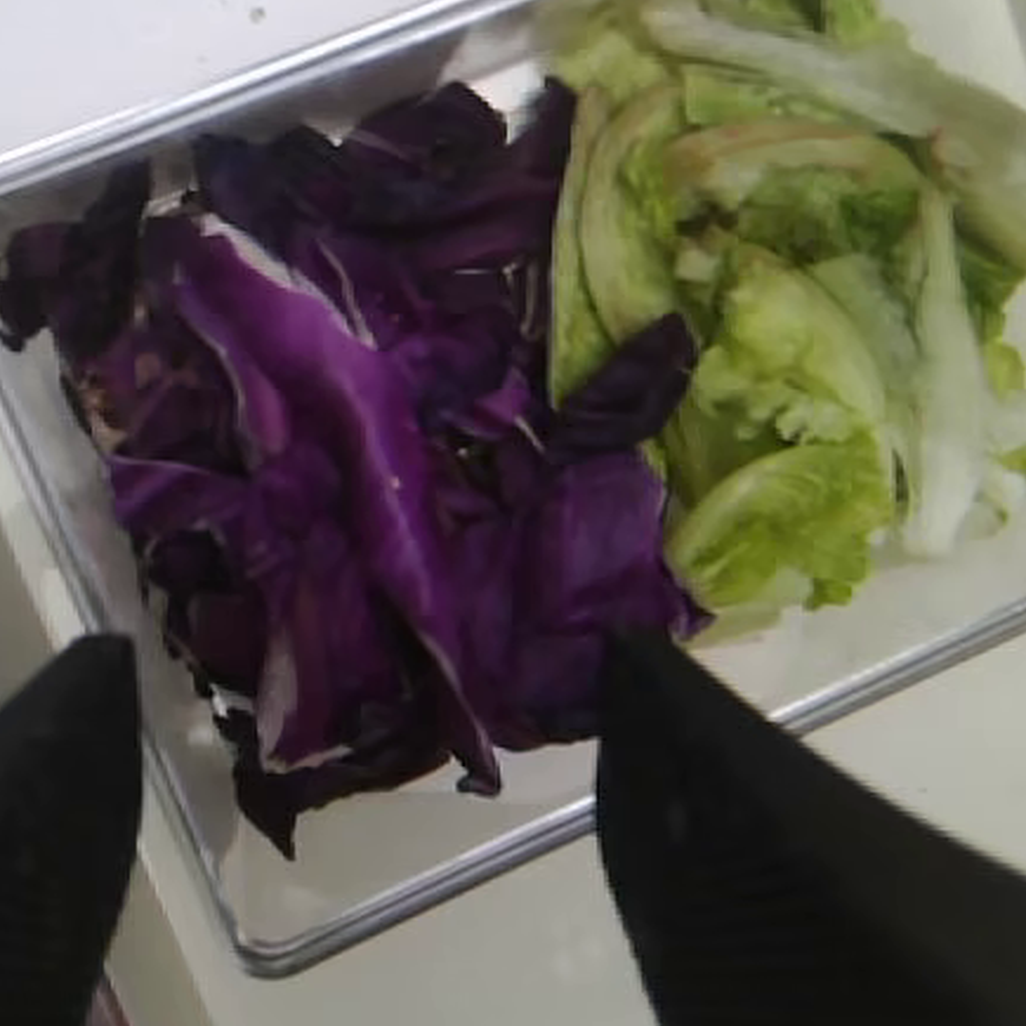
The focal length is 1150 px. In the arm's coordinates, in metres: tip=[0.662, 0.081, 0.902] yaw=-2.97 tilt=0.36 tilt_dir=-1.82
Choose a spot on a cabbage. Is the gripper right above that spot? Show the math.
Cabbage: pixel (364, 503)
Going straight down, the gripper lands at: (297, 591)
Gap right in the image: about 0.011 m
Gap up in the image: about 0.015 m
Image right, in the arm's axes = (cos(yaw), sin(yaw)) = (cos(-2.97), sin(-2.97)) = (-0.985, -0.171)
Image up, in the arm's axes = (-sin(yaw), cos(yaw)) = (0.171, -0.985)
Move = gap right * image right + gap up * image up = 0.011 * (-0.985, -0.171) + 0.015 * (0.171, -0.985) = (-0.008, -0.017) m
Target = tip + move = (0.662, 0.081) + (-0.008, -0.017) = (0.654, 0.064) m
Distance to move = sqrt((-0.008)^2 + (-0.017)^2) = 0.019 m
Lined up (within 0.02 m)? 0.019 < 0.02, so yes
